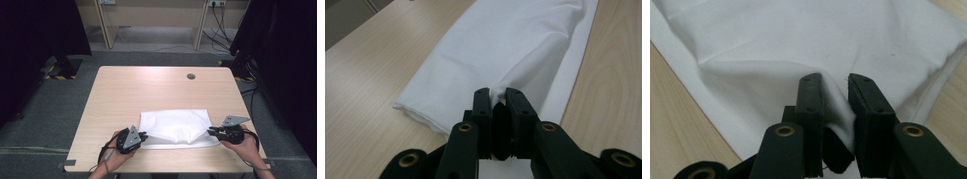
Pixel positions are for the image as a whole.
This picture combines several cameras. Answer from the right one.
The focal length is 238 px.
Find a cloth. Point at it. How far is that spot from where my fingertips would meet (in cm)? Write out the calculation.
Where the fingertips would meet: pixel (830, 91), depth ≈ 11.2 cm
Cloth: pixel (799, 17), depth ≈ 18.0 cm
Forward = object depth - fingertip depth = 18.0 - 11.2 = 6.8 cm
Right of the fingertips ≈ -1.8 cm
Down from the fingertips ≈ -5.3 cm
Distance = √(forward² + right² + down²) = √(6.8² + (-1.8)² + (-5.3)²) = 8.8 cm
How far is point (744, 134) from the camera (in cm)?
13.5
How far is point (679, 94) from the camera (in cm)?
16.3
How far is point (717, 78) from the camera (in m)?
0.16
